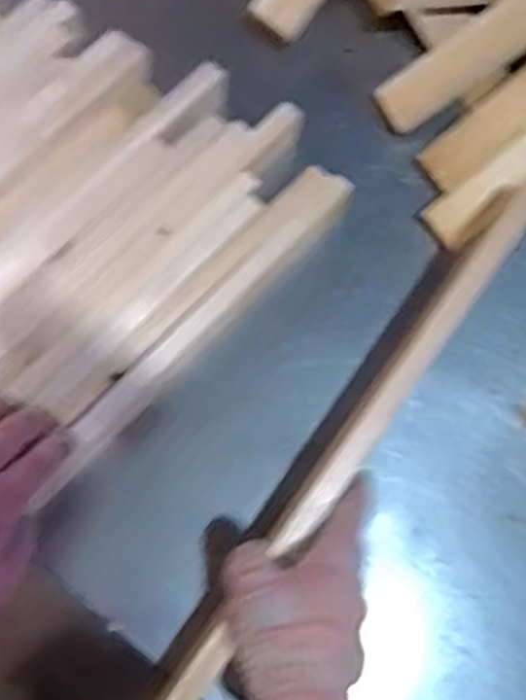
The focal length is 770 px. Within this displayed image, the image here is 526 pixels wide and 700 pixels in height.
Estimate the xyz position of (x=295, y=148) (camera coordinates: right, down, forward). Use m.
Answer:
(0.027, -0.170, 0.649)

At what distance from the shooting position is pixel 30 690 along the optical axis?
1210 mm

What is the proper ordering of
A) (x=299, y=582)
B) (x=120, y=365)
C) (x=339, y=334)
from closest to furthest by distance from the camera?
1. (x=299, y=582)
2. (x=120, y=365)
3. (x=339, y=334)

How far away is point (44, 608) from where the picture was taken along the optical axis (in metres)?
1.279

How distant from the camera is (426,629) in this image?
0.564 metres

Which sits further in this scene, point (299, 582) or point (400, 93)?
point (400, 93)

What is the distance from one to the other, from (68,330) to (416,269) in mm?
277

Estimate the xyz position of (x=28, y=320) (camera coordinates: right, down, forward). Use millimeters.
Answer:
(-169, -21, 555)

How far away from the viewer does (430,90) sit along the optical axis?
2.064 ft

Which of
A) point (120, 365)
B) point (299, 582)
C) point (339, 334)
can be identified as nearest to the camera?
point (299, 582)

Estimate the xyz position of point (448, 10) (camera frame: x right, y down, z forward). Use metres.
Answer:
(0.150, -0.274, 0.622)

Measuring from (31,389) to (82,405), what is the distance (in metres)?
0.038

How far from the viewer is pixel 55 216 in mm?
578

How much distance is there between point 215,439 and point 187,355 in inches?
2.80

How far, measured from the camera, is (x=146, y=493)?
0.582 m

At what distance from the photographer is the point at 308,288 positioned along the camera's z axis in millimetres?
627

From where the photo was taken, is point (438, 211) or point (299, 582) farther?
point (438, 211)

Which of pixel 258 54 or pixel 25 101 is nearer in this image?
pixel 25 101

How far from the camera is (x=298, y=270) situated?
0.634 m

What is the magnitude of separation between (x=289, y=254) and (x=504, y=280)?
177 millimetres

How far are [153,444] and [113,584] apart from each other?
108 millimetres

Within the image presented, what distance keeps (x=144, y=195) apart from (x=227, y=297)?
10.3cm

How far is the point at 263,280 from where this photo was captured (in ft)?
1.932
